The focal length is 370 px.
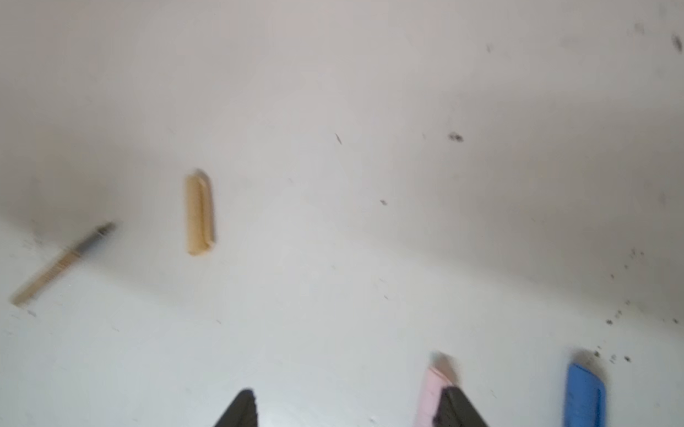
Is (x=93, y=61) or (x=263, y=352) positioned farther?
(x=93, y=61)

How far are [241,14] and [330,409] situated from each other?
0.295 m

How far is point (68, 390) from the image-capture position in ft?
0.983

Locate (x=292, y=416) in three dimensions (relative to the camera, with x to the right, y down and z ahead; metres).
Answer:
(-0.030, 0.116, 0.232)

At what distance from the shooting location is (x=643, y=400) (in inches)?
6.87

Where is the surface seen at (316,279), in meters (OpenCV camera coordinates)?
(-0.015, 0.040, 0.243)

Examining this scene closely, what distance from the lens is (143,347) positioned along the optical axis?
28.1 cm

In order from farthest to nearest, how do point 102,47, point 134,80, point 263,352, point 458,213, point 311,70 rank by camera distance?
point 102,47, point 134,80, point 311,70, point 263,352, point 458,213

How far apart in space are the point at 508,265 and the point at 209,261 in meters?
0.203

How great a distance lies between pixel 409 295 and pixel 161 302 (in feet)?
0.614

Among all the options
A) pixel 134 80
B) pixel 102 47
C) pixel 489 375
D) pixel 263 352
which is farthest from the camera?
pixel 102 47

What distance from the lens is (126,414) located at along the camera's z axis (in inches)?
10.85

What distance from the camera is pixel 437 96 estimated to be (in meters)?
0.238

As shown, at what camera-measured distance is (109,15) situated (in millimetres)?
378

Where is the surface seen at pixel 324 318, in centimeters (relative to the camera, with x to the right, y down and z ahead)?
(-1.0, 6.2, 23.6)

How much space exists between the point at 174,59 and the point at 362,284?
0.843 feet

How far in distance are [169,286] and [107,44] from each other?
25.0 cm

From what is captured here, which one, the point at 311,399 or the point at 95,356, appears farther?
the point at 95,356

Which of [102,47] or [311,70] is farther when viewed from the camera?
[102,47]

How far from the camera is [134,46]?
0.355 m

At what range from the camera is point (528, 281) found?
200 millimetres

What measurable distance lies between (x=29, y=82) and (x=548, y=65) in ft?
1.645

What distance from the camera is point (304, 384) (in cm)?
23.3
